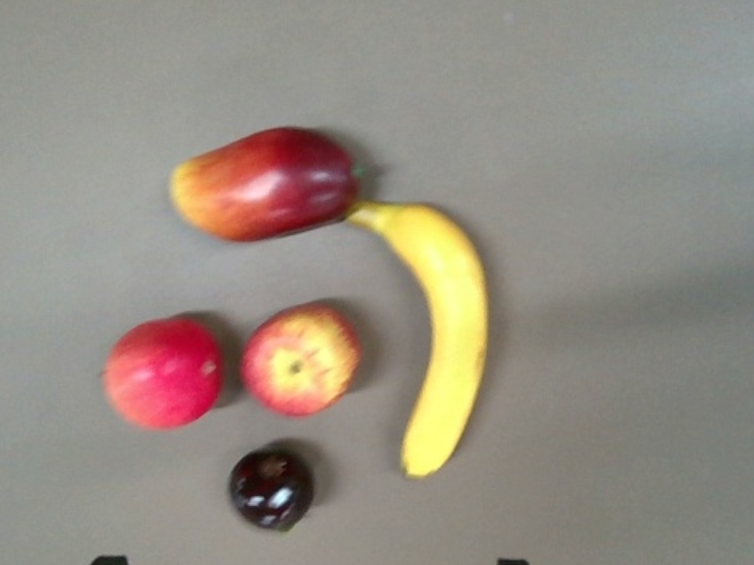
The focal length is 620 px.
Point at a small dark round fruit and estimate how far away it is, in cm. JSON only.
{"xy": [269, 487], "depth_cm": 42.8}
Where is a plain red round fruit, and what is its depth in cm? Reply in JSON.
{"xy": [164, 375], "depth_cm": 40.1}
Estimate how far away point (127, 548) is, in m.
0.526
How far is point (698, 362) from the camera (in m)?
0.401
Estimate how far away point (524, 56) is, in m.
0.375
